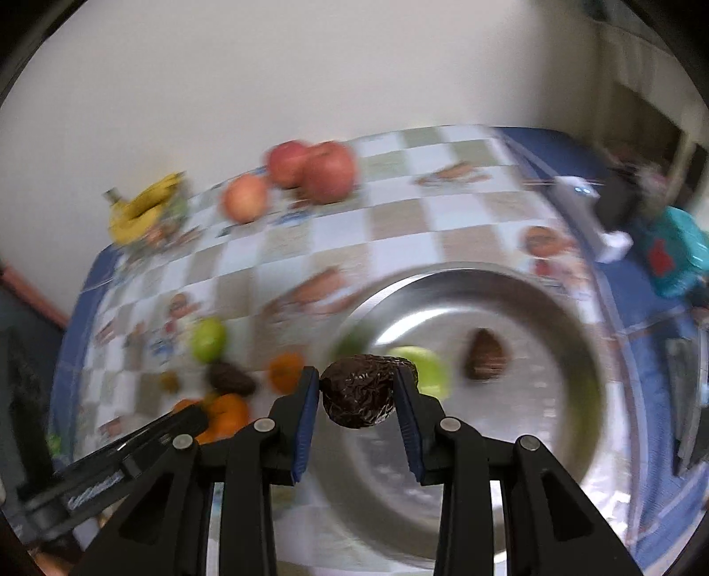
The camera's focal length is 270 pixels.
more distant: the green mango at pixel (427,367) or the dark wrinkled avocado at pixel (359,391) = the green mango
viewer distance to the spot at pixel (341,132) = 0.391 m
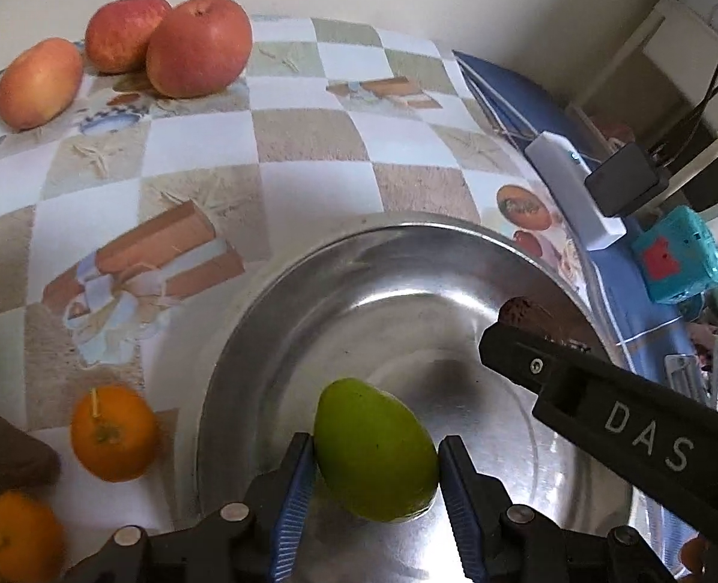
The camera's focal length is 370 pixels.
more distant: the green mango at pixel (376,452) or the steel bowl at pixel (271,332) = the steel bowl
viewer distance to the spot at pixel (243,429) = 0.128 m
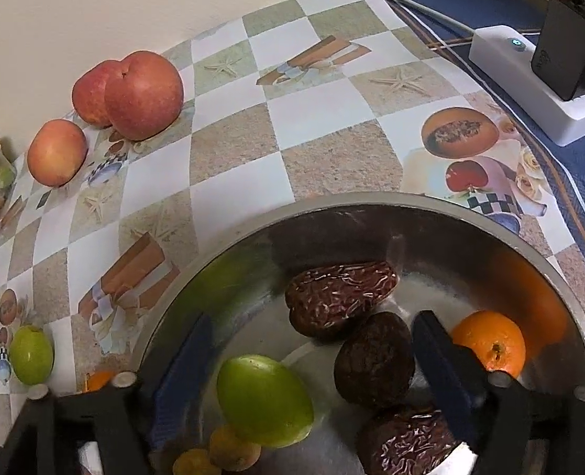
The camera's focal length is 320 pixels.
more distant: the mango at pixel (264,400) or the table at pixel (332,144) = the table
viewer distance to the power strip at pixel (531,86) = 0.162 m
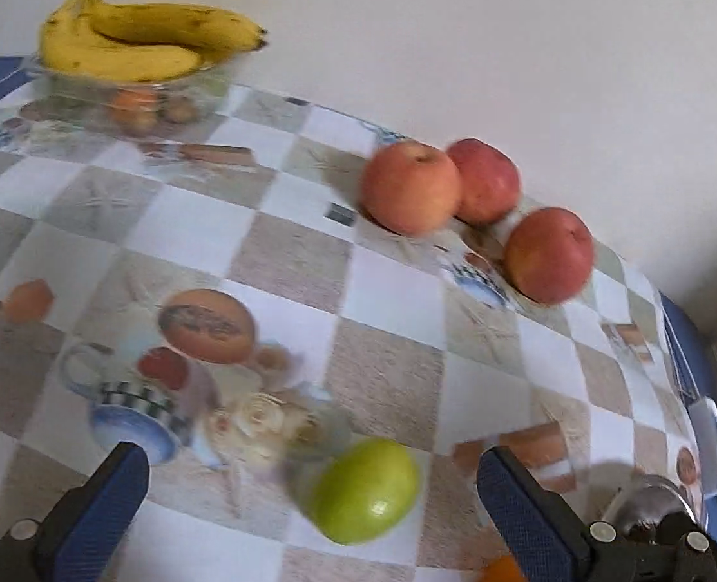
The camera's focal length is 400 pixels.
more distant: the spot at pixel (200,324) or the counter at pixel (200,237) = the counter at pixel (200,237)
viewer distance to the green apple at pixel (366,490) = 0.139 m
